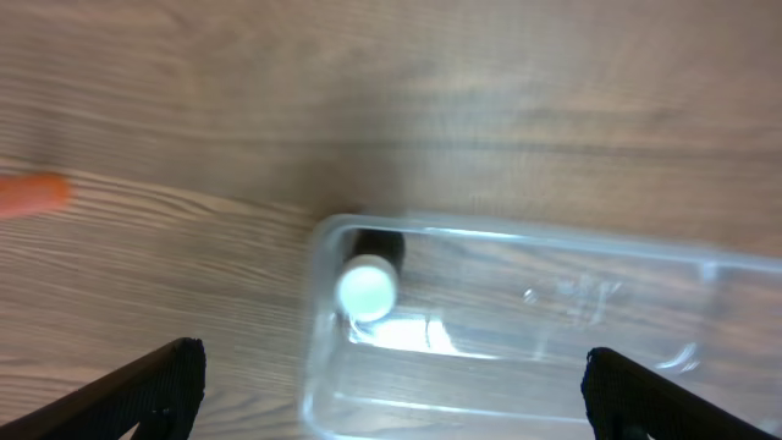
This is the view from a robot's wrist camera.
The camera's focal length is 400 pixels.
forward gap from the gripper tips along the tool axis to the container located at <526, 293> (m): 0.19
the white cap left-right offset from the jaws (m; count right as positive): -0.01
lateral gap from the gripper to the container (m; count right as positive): +0.11
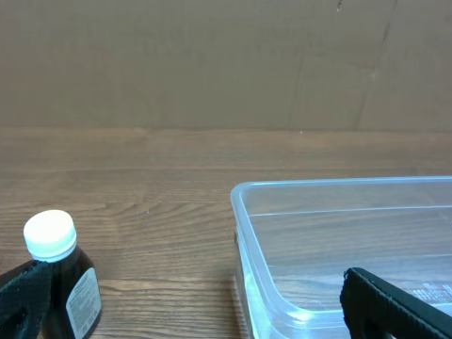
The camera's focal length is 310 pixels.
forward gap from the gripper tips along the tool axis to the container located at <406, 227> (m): 0.18
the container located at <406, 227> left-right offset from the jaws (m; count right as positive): +0.21
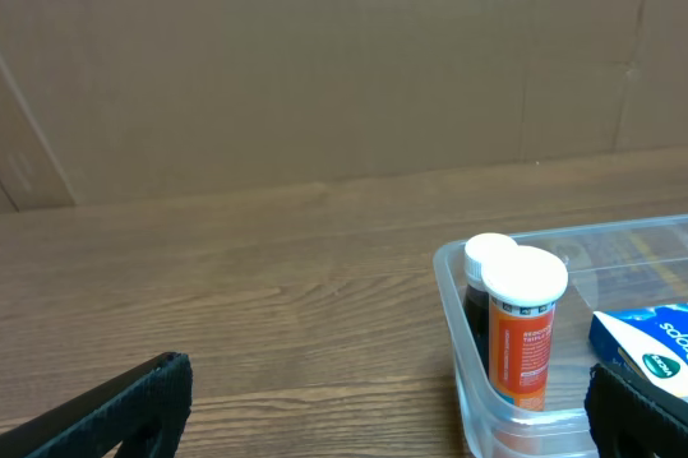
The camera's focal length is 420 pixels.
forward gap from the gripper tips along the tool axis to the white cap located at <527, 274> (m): 0.07
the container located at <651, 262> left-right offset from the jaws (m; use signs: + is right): +0.18
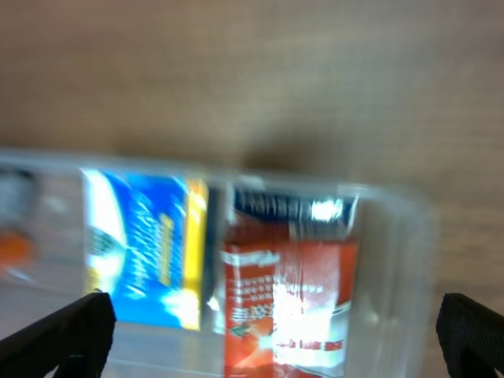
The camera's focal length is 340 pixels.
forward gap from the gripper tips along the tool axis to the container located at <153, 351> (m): 0.13
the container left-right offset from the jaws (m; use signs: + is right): -0.10
